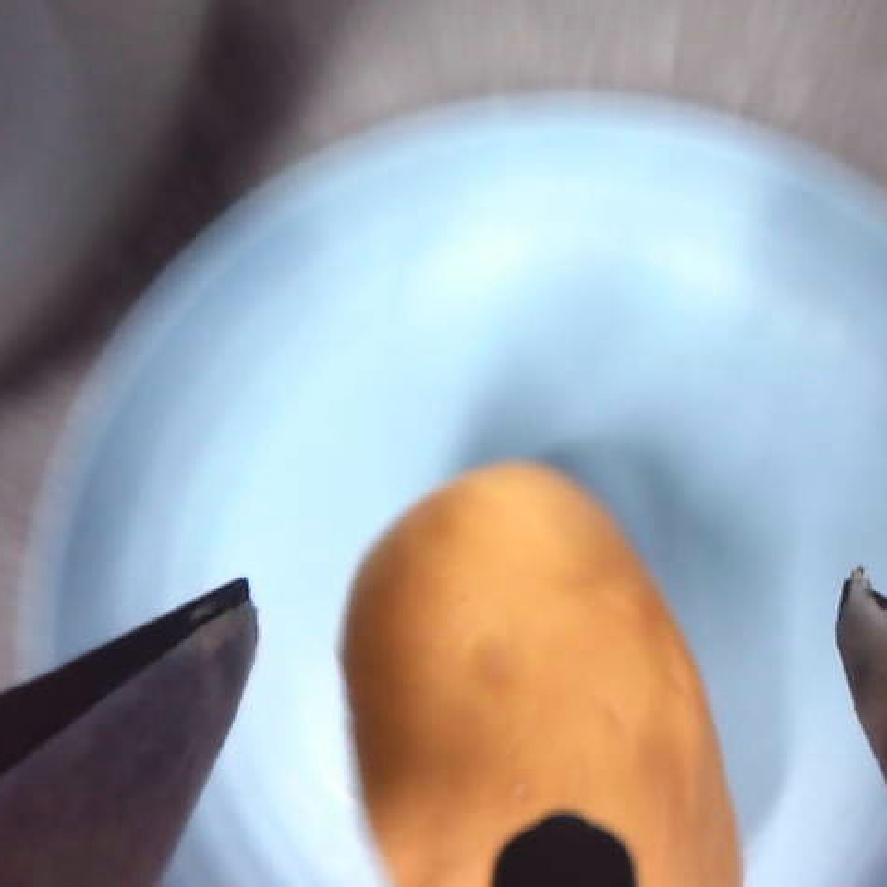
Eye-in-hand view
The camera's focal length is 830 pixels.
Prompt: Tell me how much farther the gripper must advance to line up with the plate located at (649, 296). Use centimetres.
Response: 7.1 centimetres

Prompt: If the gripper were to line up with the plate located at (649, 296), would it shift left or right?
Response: right

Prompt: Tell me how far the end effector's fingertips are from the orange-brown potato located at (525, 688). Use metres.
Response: 0.014 metres

